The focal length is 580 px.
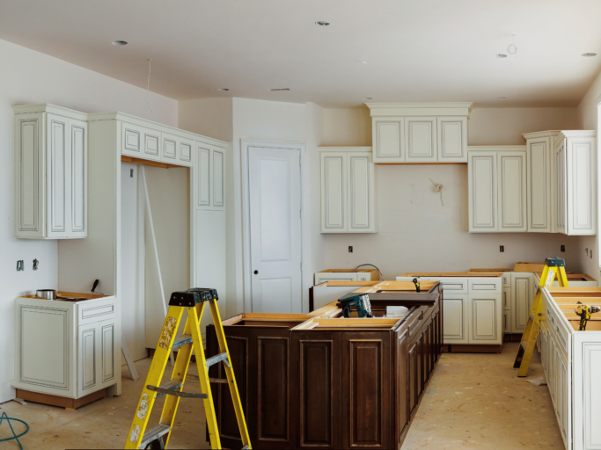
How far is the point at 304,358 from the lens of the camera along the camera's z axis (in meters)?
3.57

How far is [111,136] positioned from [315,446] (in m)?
3.13

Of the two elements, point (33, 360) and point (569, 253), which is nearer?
point (33, 360)

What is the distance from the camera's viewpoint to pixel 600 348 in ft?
11.6

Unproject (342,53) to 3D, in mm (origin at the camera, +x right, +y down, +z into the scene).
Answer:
(379, -1565, 5354)

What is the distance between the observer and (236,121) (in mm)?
6994

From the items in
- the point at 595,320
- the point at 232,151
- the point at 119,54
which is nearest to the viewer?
the point at 595,320

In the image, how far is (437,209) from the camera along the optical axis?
8.02 m

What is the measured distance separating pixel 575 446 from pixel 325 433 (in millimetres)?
1462

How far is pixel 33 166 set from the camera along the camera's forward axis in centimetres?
473

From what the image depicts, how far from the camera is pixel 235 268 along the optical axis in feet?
22.6

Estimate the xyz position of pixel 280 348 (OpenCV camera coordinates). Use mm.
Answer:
(-127, 760, 3590)

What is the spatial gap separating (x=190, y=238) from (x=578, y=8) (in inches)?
162

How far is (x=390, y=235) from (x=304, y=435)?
4.81m

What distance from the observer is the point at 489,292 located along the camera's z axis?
6925 millimetres

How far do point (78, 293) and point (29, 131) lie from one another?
4.83 ft

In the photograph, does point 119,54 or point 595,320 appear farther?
point 119,54

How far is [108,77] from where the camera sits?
5.90m

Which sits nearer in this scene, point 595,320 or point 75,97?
point 595,320

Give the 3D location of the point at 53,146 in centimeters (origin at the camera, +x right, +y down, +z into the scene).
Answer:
(-207, -66, 477)

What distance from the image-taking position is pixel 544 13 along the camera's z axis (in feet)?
14.5

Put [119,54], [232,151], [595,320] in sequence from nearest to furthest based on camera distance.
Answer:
[595,320]
[119,54]
[232,151]

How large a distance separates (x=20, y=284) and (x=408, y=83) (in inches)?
175
